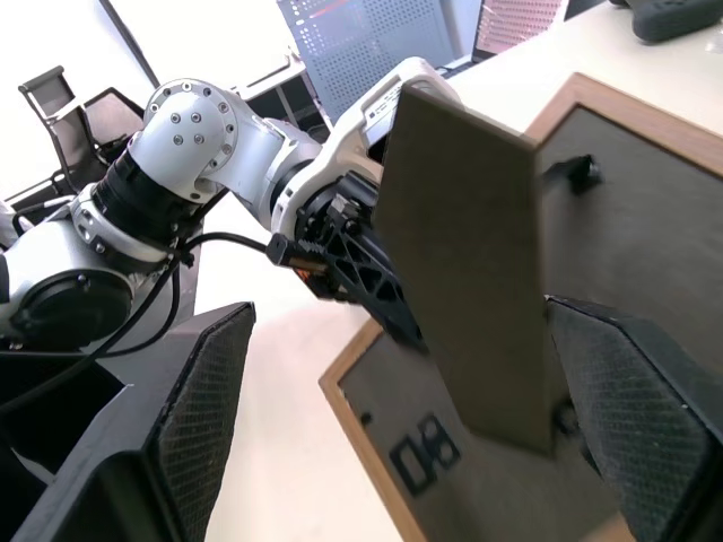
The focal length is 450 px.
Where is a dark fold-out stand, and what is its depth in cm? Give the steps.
Pixel: (463, 272)
Edge pixels: (396, 274), (539, 263)
Size in the image = sqrt((539 - 396)^2 + (274 - 263)^2) = 143 px
True size: about 3.7 cm
Distance from the camera = focal length * true size / size in the image = 450 * 3.7 / 143 = 11.6 cm
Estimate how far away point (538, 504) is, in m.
0.146
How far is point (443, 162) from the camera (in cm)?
9.5
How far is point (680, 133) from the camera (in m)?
0.151
